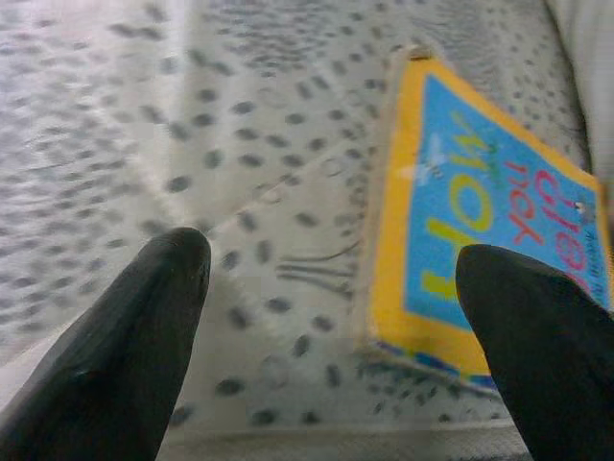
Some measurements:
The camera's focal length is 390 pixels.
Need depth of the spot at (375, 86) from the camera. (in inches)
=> 7.4 in
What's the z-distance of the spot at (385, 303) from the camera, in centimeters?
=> 15.3 cm
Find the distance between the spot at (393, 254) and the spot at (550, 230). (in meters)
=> 0.107 m
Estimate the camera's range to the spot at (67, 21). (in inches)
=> 5.2 in
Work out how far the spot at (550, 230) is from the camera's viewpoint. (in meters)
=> 0.211 m
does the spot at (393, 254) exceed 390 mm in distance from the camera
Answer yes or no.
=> no
